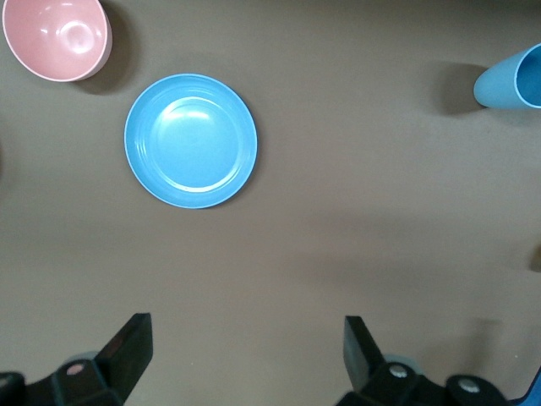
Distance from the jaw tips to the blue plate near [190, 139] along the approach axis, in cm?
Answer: 36.0
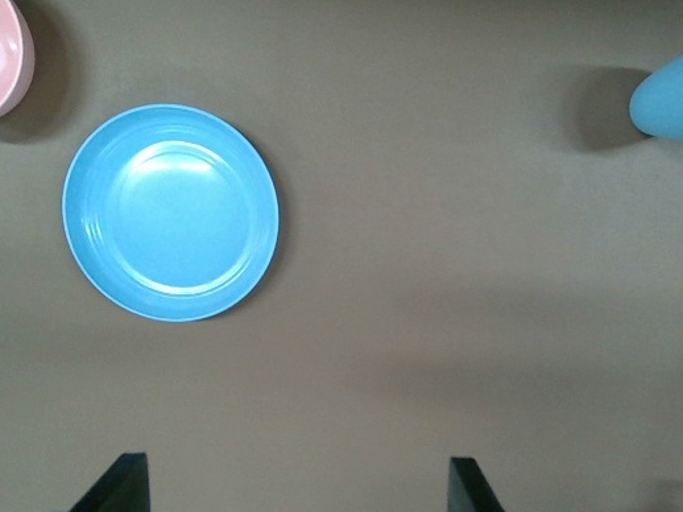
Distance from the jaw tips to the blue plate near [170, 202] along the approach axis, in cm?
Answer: 33.6
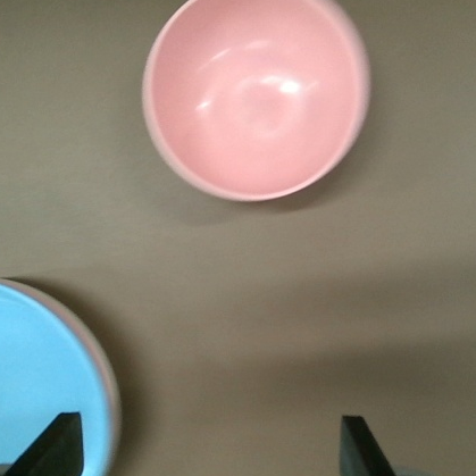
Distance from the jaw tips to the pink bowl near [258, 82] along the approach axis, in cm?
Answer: 16.9
